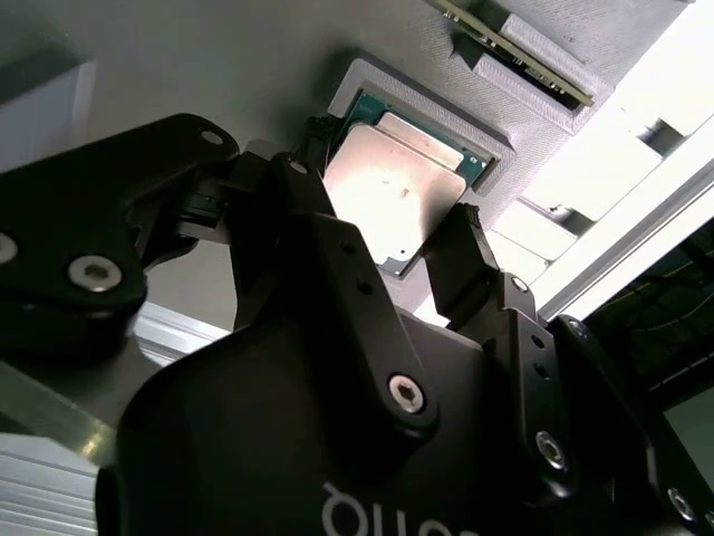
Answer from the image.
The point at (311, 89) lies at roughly 14 centimetres from the camera.
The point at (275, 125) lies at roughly 14 centimetres from the camera.
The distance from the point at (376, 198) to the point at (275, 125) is 4 centimetres.
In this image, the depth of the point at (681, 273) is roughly 117 centimetres.
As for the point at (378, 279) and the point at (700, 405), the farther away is the point at (700, 405).
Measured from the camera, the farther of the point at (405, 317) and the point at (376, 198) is the point at (376, 198).
